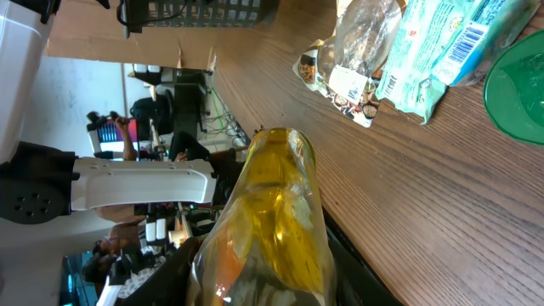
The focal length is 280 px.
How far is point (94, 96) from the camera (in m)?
4.285
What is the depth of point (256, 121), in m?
0.681
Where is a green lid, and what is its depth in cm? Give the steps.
Position in the image: (519, 85)
Edges: (513, 44), (513, 138)
Span in the image = 138 - 44 = 94 px
Physical span ~ 5.5 cm
Depth = focal length * physical span / span in the image = 280 * 5.5 / 94 = 16.4 cm
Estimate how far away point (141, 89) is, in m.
4.527
